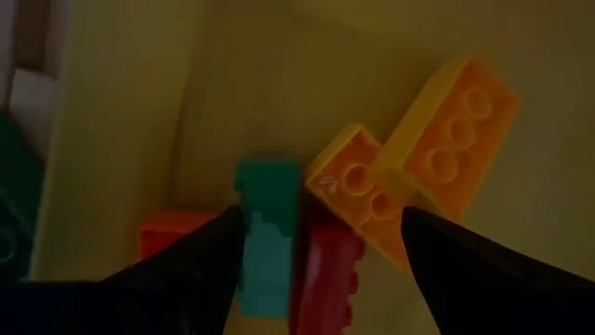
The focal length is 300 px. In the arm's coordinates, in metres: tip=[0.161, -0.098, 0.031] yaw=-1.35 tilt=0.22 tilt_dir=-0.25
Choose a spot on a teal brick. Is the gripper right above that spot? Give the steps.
Teal brick: at (267, 234)
Going straight down, the gripper lands at: (320, 210)
Error right in the picture ≈ -0.021 m
Error up in the picture ≈ -0.004 m
Picture right, in the arm's axes = (cos(yaw), sin(yaw)) = (cos(-1.35), sin(-1.35)) = (0.219, -0.976)
Picture up, in the arm's axes = (-sin(yaw), cos(yaw)) = (0.976, 0.219)
Move = error right × picture right + error up × picture up = -0.021 × (0.219, -0.976) + (-0.004) × (0.976, 0.219) = (-0.009, 0.020) m
New position = tip + move = (0.161, -0.098) + (-0.009, 0.020) = (0.152, -0.078) m
Distance to move = √((-0.009)² + 0.020²) = 0.022 m
Lined up (within 0.02 m)? 0.022 ≥ 0.02, so no
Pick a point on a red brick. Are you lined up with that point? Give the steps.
Red brick: at (327, 271)
Going straight down, the gripper lands at: (320, 210)
Error right in the picture ≈ 0.002 m
Error up in the picture ≈ -0.023 m
Picture right, in the arm's axes = (cos(yaw), sin(yaw)) = (cos(-1.35), sin(-1.35)) = (0.219, -0.976)
Picture up, in the arm's axes = (-sin(yaw), cos(yaw)) = (0.976, 0.219)
Move = error right × picture right + error up × picture up = 0.002 × (0.219, -0.976) + (-0.023) × (0.976, 0.219) = (-0.022, -0.007) m
New position = tip + move = (0.161, -0.098) + (-0.022, -0.007) = (0.139, -0.105) m
Distance to move = √((-0.022)² + (-0.007)²) = 0.023 m
Lined up (within 0.02 m)? 0.023 ≥ 0.02, so no
